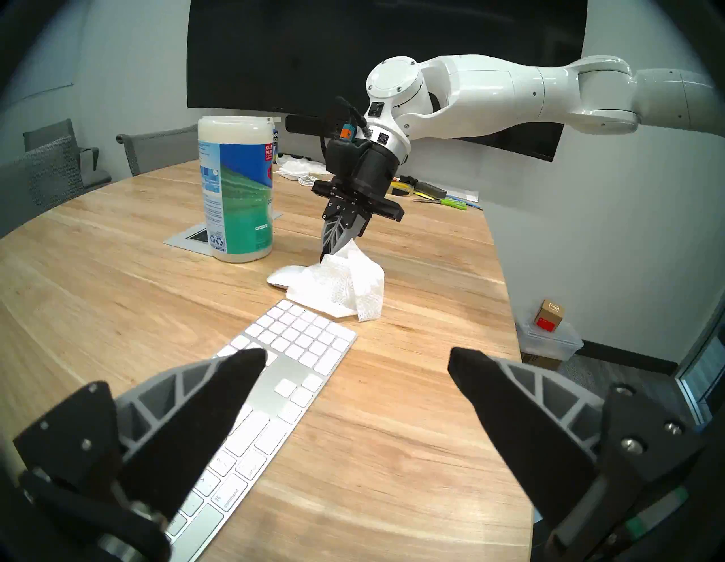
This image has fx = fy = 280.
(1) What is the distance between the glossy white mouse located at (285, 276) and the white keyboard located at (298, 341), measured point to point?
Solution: Roughly 0.125 m in a straight line.
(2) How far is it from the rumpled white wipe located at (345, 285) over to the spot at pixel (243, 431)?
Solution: Somewhere around 0.204 m.
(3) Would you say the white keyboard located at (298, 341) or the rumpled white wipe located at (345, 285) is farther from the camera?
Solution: The rumpled white wipe, it's more distant.
